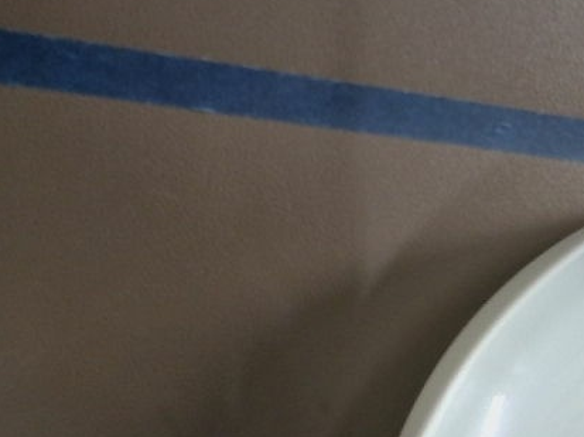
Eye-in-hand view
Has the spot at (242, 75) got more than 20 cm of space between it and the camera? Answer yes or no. No
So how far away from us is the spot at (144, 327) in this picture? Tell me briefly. The spot at (144, 327) sits about 14.0 cm away.
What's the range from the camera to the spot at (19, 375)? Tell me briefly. The depth is 13.7 cm.
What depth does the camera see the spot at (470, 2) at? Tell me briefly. 14.2 cm, roughly.
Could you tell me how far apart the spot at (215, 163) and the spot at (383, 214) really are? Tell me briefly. 3.8 cm or so.
